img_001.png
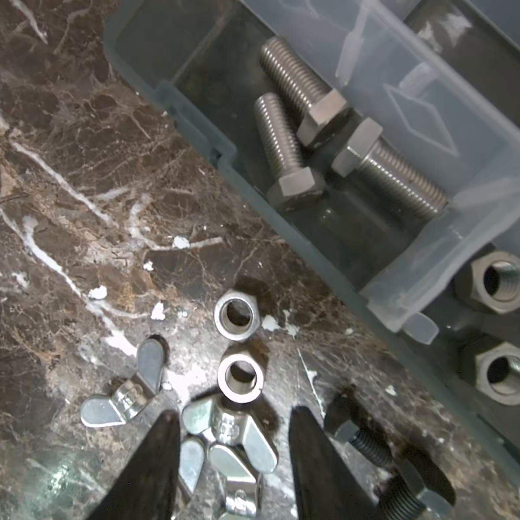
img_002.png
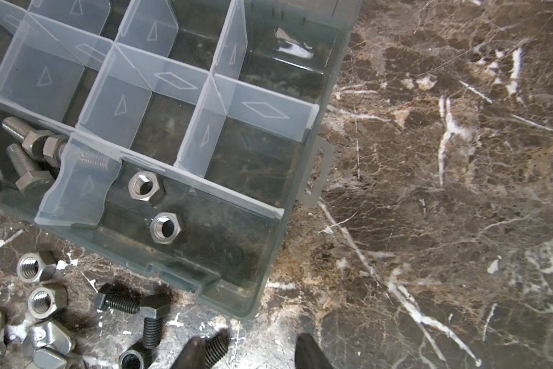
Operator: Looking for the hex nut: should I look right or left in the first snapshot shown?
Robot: right
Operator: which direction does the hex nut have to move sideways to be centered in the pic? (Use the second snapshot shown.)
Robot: right
